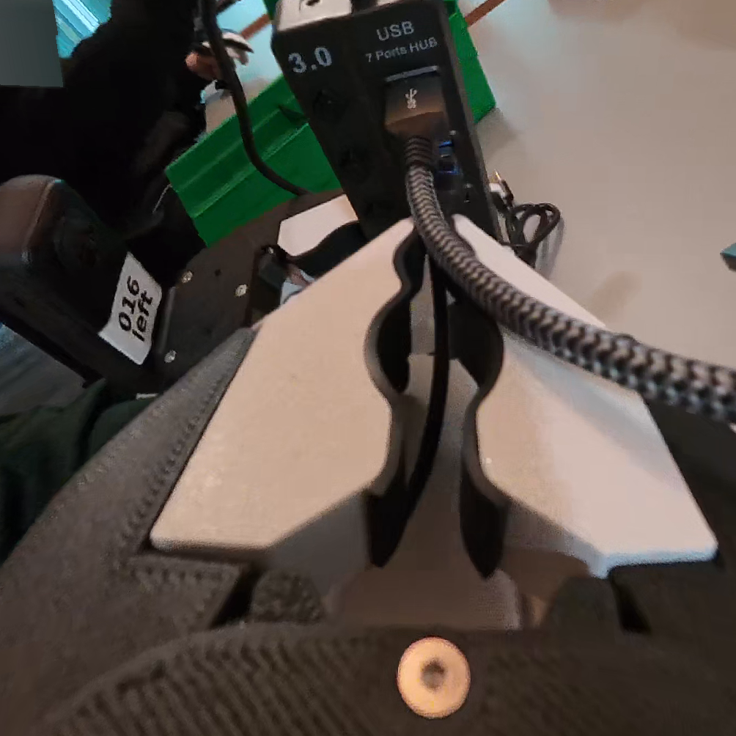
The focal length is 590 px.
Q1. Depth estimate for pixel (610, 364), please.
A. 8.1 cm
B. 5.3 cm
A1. A

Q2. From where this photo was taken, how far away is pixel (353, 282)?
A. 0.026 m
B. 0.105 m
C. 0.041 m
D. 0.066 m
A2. B

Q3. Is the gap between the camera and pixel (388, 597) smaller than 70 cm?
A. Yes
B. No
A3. A

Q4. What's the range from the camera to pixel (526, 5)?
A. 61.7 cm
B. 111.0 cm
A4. A

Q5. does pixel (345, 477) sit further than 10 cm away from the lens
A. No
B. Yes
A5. A

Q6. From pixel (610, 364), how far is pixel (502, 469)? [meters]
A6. 0.023 m

